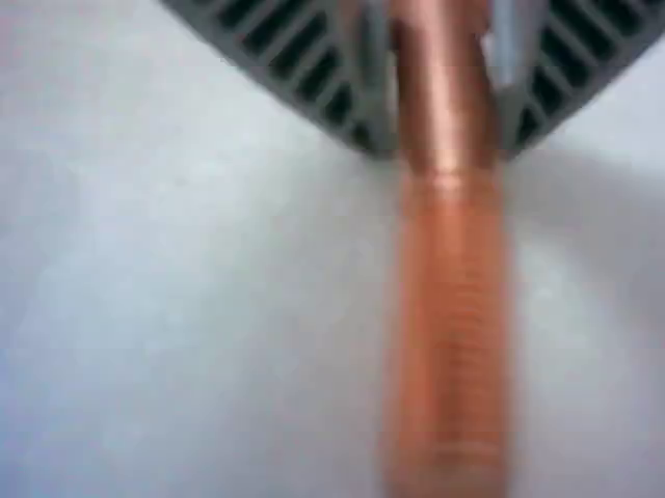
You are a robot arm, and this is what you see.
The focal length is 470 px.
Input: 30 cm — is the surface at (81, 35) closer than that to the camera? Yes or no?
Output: yes
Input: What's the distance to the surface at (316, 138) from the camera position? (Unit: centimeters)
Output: roughly 12.1 cm
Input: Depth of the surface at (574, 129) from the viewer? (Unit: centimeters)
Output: roughly 11.6 cm
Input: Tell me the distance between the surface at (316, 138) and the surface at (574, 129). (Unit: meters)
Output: roughly 0.064 m
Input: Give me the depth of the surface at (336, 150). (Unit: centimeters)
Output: roughly 12.0 cm
